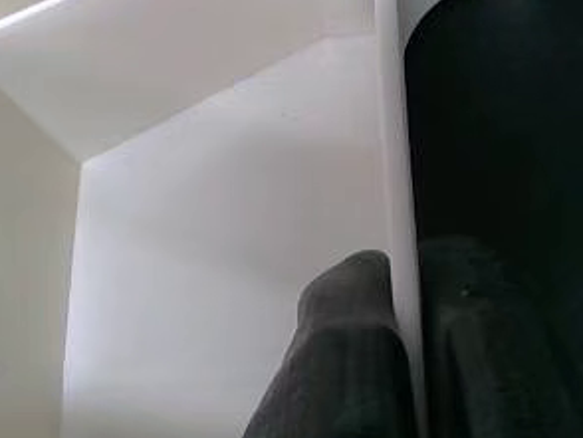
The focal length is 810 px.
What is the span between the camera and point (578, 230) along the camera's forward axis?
0.129m

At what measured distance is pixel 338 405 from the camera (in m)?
0.064

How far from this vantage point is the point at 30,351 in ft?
0.419

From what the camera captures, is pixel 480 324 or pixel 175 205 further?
pixel 175 205

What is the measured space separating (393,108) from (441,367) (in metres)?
0.041

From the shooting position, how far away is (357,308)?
0.074 metres

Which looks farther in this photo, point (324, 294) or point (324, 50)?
point (324, 50)

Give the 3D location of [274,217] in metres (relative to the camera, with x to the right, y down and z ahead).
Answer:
(-0.003, 0.000, 0.134)

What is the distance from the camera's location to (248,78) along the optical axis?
0.482 ft

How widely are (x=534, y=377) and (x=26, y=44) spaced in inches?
3.83

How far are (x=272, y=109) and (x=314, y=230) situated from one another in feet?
0.083

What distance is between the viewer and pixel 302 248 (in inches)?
5.13

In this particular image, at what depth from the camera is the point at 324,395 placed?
0.213ft

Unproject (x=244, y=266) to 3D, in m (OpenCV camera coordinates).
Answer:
(-0.008, 0.008, 0.132)

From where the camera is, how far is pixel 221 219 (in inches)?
5.40

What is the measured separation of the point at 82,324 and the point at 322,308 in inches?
2.80

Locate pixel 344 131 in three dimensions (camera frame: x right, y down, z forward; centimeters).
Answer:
(0.9, -1.5, 13.8)

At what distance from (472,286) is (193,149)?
0.080 meters

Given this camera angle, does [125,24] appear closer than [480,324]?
No

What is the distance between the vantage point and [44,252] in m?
0.137
